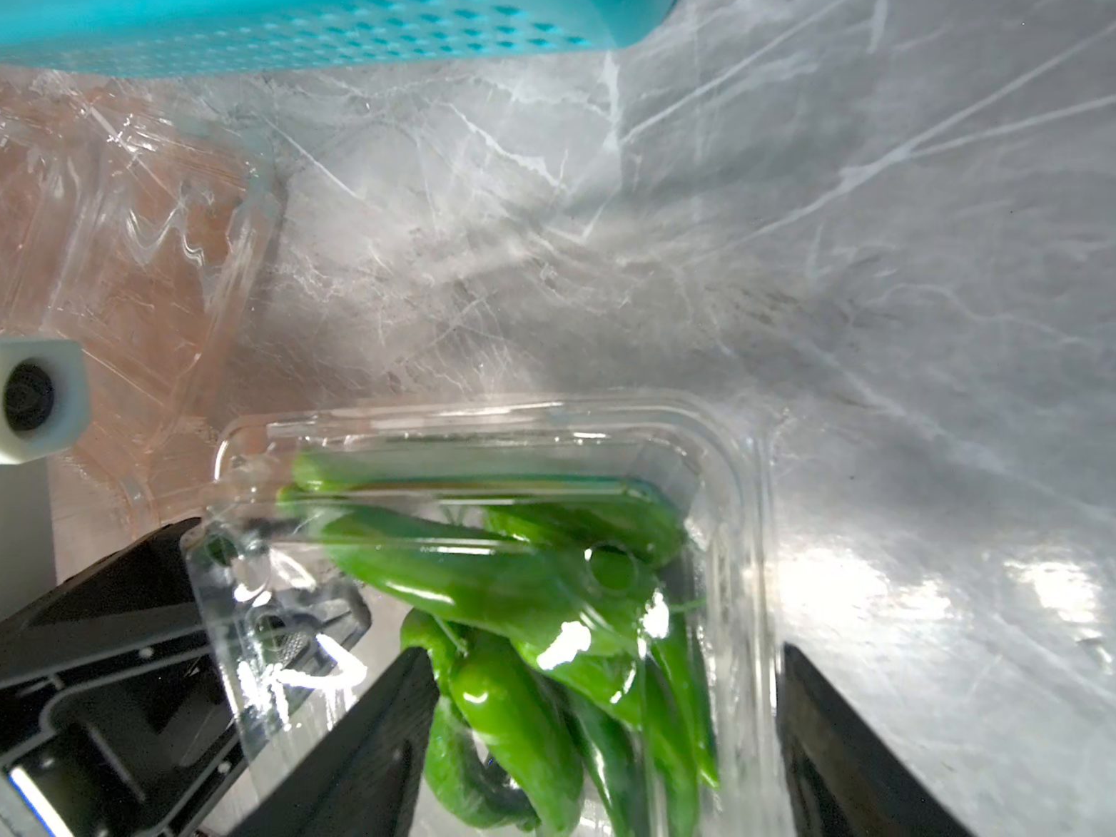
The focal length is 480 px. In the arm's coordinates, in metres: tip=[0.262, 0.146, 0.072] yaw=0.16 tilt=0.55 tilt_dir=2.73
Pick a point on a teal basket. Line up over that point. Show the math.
Teal basket: pixel (502, 11)
Spot straight below the gripper: (695, 541)
Error right in the image: about -0.032 m
Error up in the image: about 0.124 m
Image right, in the arm's axes = (cos(yaw), sin(yaw)) = (cos(0.16), sin(0.16)) = (0.987, 0.159)
Image up, in the arm's axes = (-sin(yaw), cos(yaw)) = (-0.159, 0.987)
Move = error right * image right + error up * image up = -0.032 * (0.987, 0.159) + 0.124 * (-0.159, 0.987) = (-0.051, 0.117) m
Goal = tip + move = (0.262, 0.146) + (-0.051, 0.117) = (0.211, 0.263) m
Distance to move = sqrt((-0.051)^2 + 0.117^2) = 0.128 m
Lined up to begin with (within 0.02 m)? 0.128 >= 0.02, so no
